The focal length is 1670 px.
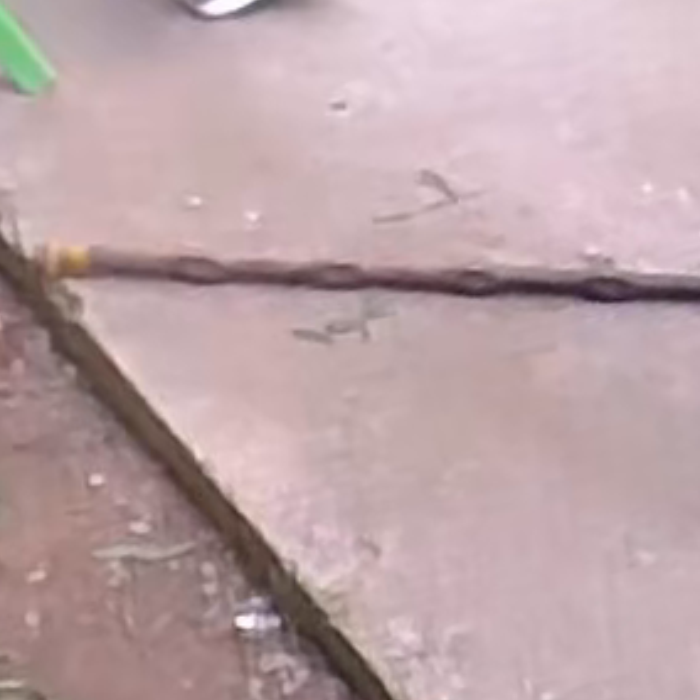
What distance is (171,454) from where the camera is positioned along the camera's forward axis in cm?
133.5

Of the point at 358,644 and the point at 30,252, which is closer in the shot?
the point at 358,644

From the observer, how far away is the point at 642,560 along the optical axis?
1.19 meters

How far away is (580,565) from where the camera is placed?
1186 millimetres

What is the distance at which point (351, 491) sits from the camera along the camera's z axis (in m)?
1.25

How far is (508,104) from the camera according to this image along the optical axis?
193.2 centimetres

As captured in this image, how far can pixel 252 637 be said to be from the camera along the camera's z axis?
46.65 inches

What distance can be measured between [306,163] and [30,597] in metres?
0.65

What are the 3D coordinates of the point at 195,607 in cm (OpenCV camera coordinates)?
(-11.1, 18.6, 121.1)

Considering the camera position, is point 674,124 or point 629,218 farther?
point 674,124

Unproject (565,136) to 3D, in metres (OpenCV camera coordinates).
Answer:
(0.237, -0.234, 1.844)

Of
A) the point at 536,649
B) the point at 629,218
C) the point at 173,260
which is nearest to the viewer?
the point at 536,649

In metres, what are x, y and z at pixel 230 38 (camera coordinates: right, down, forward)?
(-0.138, -0.363, 2.001)

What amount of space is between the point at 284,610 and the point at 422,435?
0.641ft

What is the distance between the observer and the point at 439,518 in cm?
122.7

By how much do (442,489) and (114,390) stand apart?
0.31 metres

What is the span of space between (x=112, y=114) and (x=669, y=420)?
0.73 m

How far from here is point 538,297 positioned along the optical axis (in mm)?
1520

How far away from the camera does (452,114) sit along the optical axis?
1.87 meters

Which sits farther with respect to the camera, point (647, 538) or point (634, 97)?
point (634, 97)

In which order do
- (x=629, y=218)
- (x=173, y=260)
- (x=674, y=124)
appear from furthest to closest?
1. (x=674, y=124)
2. (x=629, y=218)
3. (x=173, y=260)

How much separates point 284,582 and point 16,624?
19.1cm

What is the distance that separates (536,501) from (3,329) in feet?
1.82
